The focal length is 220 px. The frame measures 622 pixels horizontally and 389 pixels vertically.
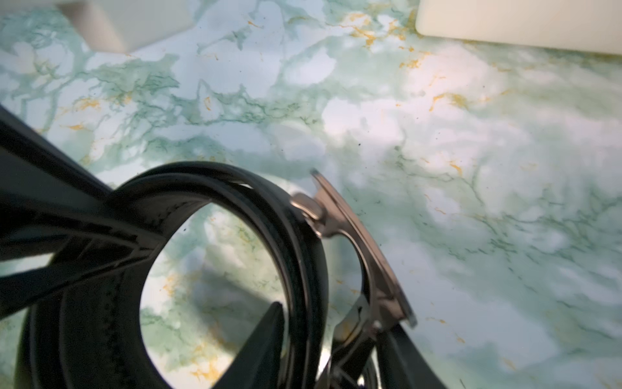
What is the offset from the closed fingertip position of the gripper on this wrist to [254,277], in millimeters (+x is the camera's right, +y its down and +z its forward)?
(-47, 5, 51)

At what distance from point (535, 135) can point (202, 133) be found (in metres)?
0.23

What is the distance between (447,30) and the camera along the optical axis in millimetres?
144

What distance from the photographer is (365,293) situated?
7.8 centimetres

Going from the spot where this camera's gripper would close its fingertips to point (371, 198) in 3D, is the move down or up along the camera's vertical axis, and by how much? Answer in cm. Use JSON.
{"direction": "up", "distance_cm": 4.6}

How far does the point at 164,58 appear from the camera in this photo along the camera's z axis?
194 millimetres

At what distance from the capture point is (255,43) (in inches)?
7.06

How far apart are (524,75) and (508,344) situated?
0.498ft

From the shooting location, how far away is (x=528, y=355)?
116mm

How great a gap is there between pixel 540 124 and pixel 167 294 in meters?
0.27

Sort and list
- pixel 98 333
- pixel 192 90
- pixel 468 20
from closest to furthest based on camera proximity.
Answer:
pixel 98 333 → pixel 468 20 → pixel 192 90

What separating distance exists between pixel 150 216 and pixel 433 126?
17.1 cm

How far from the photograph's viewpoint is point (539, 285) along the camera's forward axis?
0.393ft

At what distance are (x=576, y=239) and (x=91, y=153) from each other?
35.5 cm

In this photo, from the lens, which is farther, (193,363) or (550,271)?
(193,363)

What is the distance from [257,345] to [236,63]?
18.8 cm

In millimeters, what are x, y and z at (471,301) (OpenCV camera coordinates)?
(84, 59, 124)

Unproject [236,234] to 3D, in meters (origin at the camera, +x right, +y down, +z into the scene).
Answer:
(-0.061, 0.029, 0.154)

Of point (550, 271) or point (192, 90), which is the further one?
point (192, 90)

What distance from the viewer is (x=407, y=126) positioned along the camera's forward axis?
14.6 centimetres

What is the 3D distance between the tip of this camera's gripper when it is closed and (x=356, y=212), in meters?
0.06

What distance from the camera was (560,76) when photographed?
136mm

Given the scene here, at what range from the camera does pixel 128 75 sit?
0.20 metres

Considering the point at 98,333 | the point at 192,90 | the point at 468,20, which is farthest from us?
the point at 192,90

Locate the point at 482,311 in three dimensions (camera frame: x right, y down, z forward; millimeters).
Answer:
(90, 64, 122)

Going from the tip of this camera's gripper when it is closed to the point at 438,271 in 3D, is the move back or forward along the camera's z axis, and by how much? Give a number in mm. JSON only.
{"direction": "forward", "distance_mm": 34}

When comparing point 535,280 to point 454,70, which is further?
point 454,70
